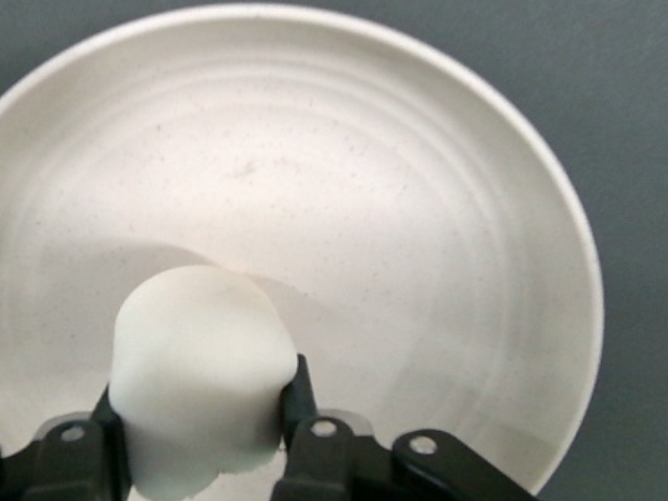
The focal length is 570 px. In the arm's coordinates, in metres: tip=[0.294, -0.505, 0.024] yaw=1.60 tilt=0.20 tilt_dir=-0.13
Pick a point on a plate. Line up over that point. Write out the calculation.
Plate: pixel (306, 150)
Spot straight below the gripper: (215, 411)
Gap right in the picture ≈ 0.027 m
Gap up in the picture ≈ 0.071 m
Picture right, in the arm's axes = (cos(yaw), sin(yaw)) = (cos(1.60), sin(1.60)) = (-0.029, 1.000)
Picture up, in the arm's axes = (-sin(yaw), cos(yaw)) = (-1.000, -0.029)
Move = gap right × picture right + gap up × picture up = 0.027 × (-0.029, 1.000) + 0.071 × (-1.000, -0.029) = (-0.072, 0.025) m
Goal = tip + move = (0.294, -0.505) + (-0.072, 0.025) = (0.222, -0.480) m
Distance to move = √((-0.072)² + 0.025²) = 0.076 m
Lined up before moving (within 0.02 m)? 0.076 ≥ 0.02, so no
